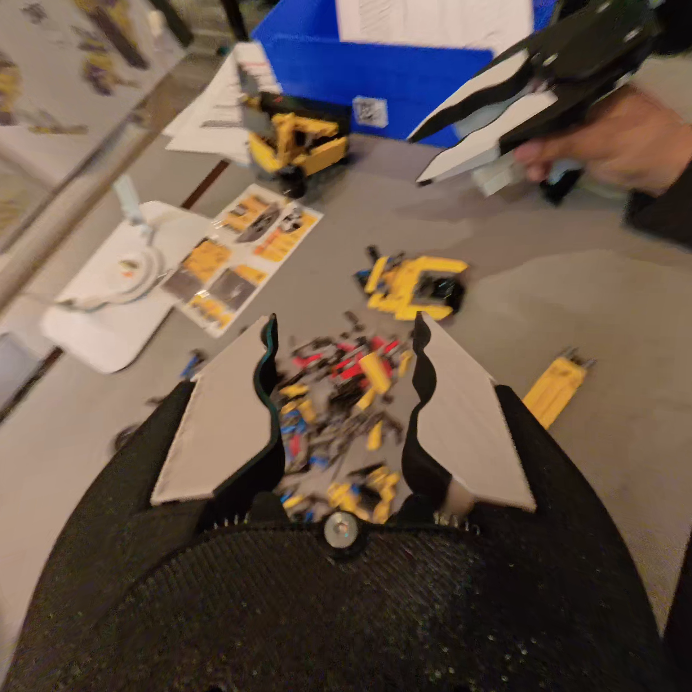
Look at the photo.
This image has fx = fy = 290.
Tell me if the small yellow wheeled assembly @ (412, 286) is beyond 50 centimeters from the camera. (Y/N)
N.
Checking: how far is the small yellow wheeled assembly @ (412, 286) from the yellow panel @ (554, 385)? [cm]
roughly 14.5 centimeters
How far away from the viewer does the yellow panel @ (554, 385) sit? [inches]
That's 9.3 inches.
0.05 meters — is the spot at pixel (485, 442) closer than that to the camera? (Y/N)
N.
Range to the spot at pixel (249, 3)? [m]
2.122 meters.
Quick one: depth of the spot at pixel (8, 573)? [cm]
It's 26.8 centimeters away.
